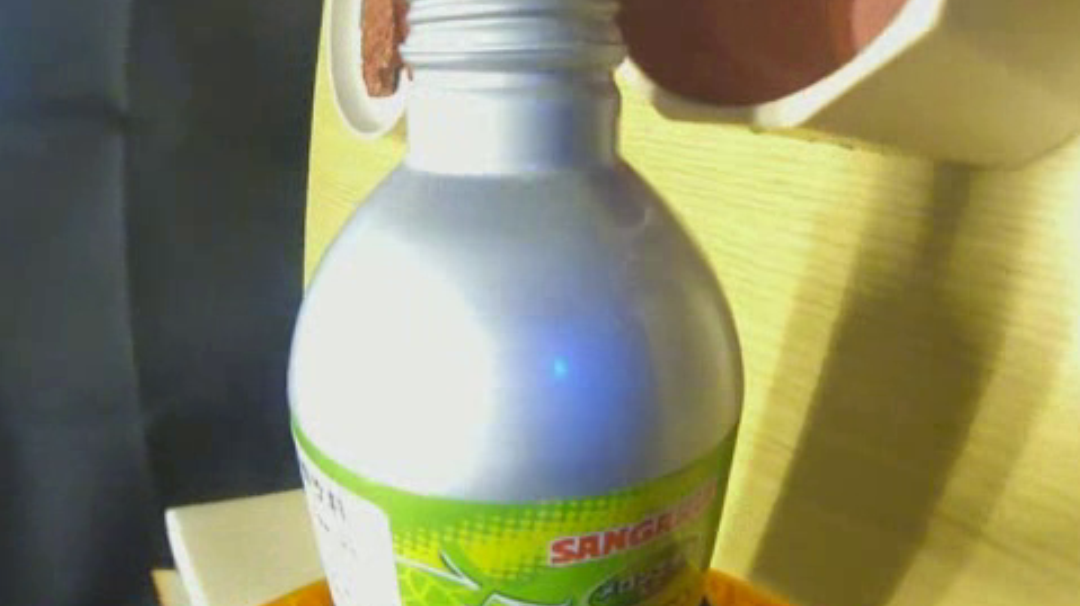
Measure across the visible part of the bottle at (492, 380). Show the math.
True size ≈ 5.8 cm
Endpoints: (291, 355), (739, 411)
Size in pixels = √((739 - 291)² + (411 - 355)²) = 451 px
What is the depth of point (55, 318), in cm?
59.1
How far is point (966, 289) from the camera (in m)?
0.18
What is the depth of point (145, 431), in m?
0.66
